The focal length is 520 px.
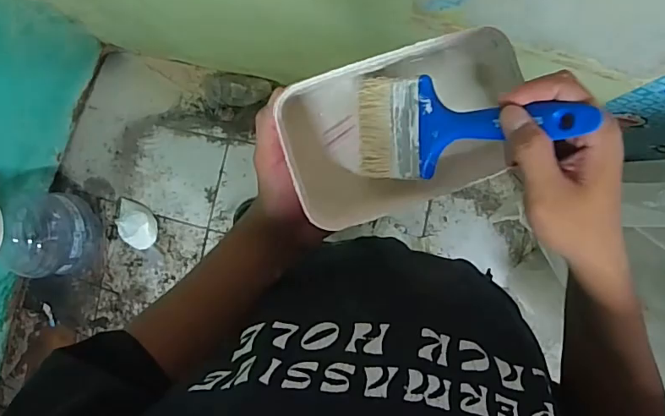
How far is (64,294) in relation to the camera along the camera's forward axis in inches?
58.95

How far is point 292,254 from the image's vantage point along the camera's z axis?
44.3cm

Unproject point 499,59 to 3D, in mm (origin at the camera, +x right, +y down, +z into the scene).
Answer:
(131, -112, 378)

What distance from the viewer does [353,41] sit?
39.26 inches

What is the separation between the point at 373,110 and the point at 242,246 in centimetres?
15.4

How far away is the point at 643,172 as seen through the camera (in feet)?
2.63

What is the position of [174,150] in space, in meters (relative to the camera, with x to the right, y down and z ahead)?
(-0.471, -0.163, 1.501)

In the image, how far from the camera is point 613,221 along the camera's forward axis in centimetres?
29.6

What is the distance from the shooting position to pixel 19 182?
4.225 ft

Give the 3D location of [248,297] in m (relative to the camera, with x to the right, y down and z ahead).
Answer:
(-0.070, 0.078, 0.437)

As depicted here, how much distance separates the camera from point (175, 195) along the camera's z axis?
1502 mm

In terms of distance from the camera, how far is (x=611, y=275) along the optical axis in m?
0.31

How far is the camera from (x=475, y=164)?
405 mm
